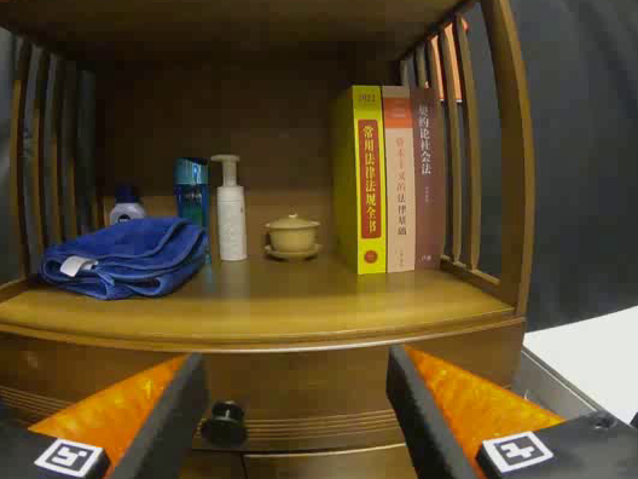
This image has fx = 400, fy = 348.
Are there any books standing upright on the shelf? Yes, there are.
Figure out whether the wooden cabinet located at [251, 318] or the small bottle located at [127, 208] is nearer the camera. The wooden cabinet
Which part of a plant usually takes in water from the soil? The roots usually take in water from the soil.
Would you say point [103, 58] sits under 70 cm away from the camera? Yes
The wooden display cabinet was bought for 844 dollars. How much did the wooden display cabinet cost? 844 dollars
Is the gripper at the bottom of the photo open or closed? The gripper is open.
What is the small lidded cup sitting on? The small lidded cup is sitting on a matching saucer.
